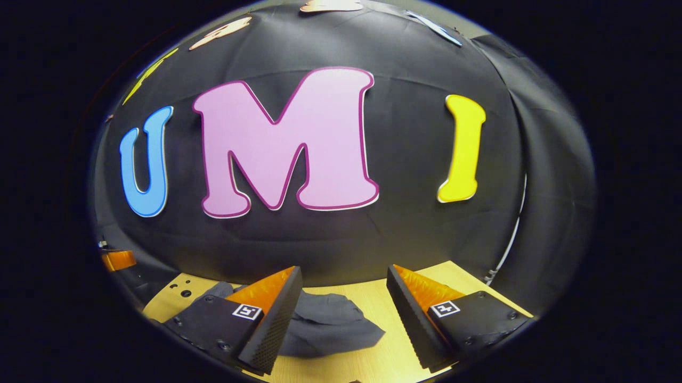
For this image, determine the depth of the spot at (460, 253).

Looks like 45.5 centimetres.

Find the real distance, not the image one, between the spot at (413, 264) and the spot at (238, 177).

Straight line: 49.2 centimetres.

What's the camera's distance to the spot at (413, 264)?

Estimated at 42.8 centimetres.

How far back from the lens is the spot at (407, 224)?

Roughly 36.1 centimetres from the viewpoint.

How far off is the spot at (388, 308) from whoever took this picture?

Somewhere near 34.1 centimetres.

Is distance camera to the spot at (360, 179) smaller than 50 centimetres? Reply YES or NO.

YES.

